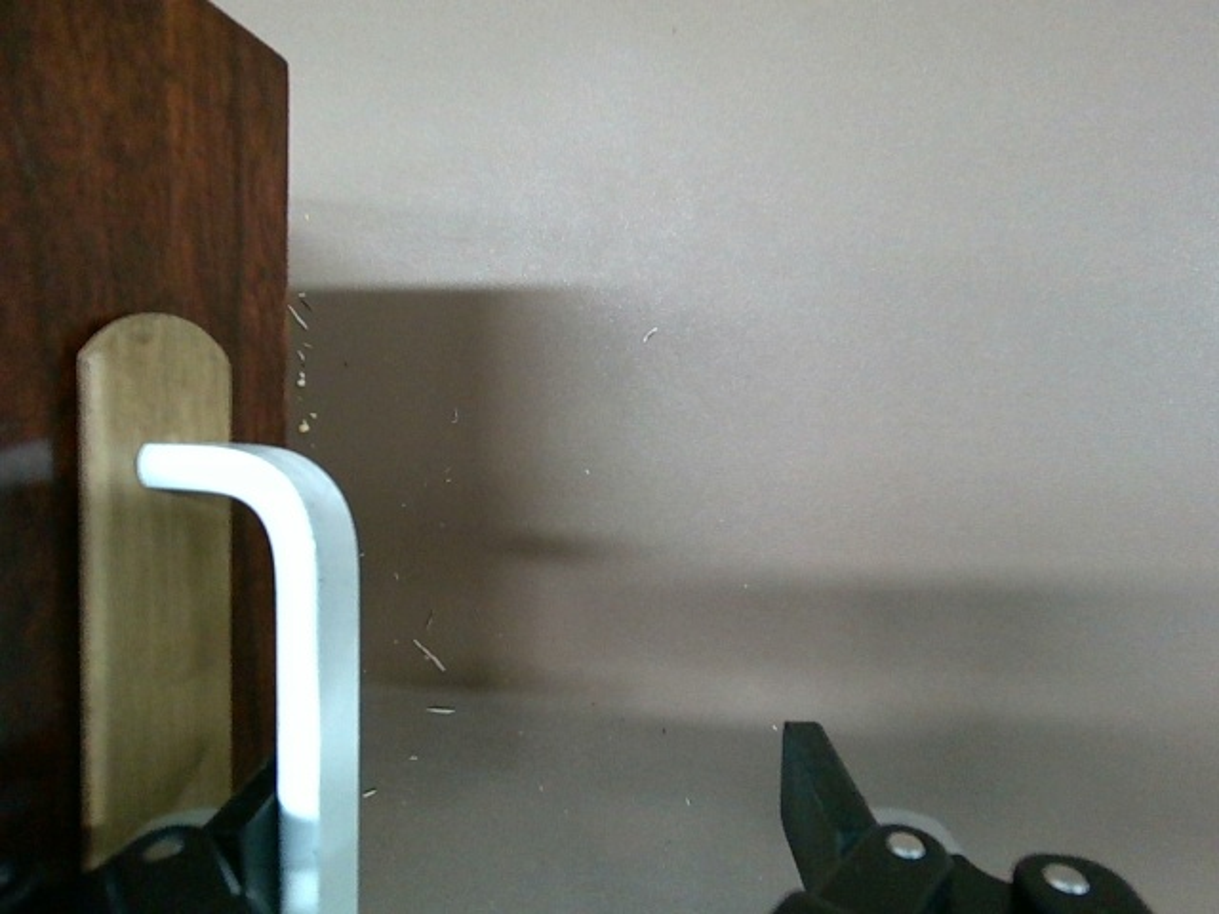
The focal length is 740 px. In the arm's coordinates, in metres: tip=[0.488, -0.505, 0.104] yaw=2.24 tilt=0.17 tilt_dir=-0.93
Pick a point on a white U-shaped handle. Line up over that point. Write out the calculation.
White U-shaped handle: at (298, 503)
Where the gripper would land: (639, 604)
Offset right in the image ≈ -0.029 m
Offset up in the image ≈ 0.061 m
Image right, in the arm's axes = (cos(yaw), sin(yaw)) = (cos(2.24), sin(2.24)) = (-0.620, 0.784)
Image up, in the arm's axes = (-sin(yaw), cos(yaw)) = (-0.784, -0.620)
Move = offset right · image right + offset up · image up = -0.029 · (-0.620, 0.784) + 0.061 · (-0.784, -0.620) = (-0.030, -0.061) m
New position = tip + move = (0.488, -0.505) + (-0.030, -0.061) = (0.458, -0.566) m
Distance to move = √((-0.030)² + (-0.061)²) = 0.068 m
Already lined up (within 0.02 m)? 0.068 ≥ 0.02, so no
